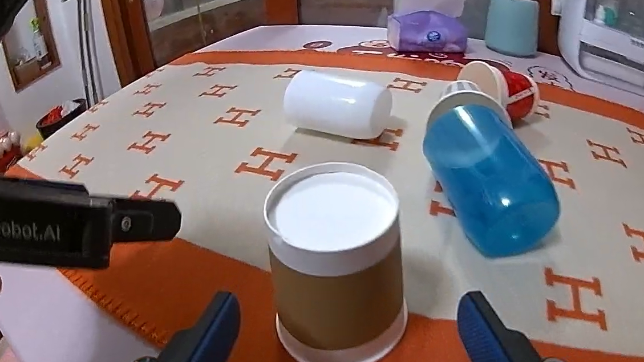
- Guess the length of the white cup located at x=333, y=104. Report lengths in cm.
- Around 10.4 cm, longest side.
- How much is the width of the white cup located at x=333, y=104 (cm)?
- I'd put it at 5.6 cm.
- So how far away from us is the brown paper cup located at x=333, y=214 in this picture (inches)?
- Approximately 5.3 in.
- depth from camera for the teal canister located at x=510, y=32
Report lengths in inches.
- Its depth is about 22.6 in.
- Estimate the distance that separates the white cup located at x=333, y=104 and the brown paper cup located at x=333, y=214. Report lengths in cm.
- Approximately 20.2 cm.
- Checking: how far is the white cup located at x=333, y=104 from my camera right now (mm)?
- It's roughly 312 mm from the lens.
